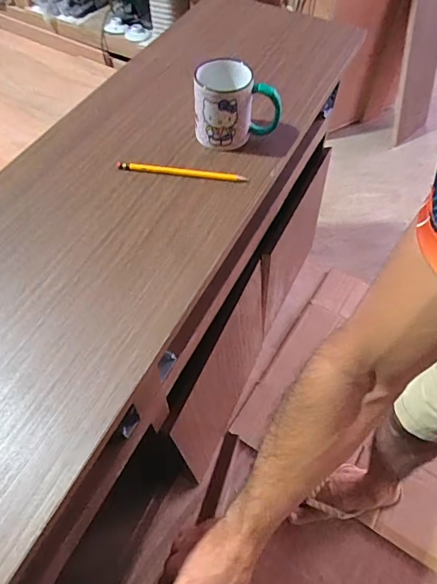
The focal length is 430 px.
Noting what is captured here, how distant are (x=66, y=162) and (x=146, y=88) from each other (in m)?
0.209

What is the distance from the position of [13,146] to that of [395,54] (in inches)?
64.84

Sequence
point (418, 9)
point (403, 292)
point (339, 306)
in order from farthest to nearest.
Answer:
point (418, 9) > point (339, 306) > point (403, 292)

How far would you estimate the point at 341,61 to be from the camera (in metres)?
0.764

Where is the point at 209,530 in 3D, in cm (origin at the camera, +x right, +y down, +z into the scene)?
(-1.0, 27.2, 50.3)

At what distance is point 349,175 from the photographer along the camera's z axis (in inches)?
66.86

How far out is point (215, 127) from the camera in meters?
0.592

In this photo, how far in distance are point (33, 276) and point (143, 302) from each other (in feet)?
0.450

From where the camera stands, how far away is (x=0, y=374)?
440mm

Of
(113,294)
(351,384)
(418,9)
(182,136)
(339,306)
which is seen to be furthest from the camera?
(418,9)

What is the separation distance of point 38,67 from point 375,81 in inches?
57.01

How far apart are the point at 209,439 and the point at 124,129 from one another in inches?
28.35

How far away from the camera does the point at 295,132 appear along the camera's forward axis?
2.151 feet

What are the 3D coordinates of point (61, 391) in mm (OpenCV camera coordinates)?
(-158, 99, 434)

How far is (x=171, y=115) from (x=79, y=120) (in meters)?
0.141

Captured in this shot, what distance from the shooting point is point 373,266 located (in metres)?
1.579

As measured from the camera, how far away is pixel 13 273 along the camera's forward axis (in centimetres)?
50.7

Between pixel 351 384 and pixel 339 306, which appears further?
pixel 339 306

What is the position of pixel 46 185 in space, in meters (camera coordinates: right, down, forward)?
(-0.233, -0.144, 0.575)

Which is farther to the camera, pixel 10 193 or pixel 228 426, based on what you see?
pixel 228 426

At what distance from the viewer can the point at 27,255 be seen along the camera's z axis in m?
0.519

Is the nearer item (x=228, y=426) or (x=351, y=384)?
(x=351, y=384)

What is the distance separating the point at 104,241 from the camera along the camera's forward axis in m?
0.530
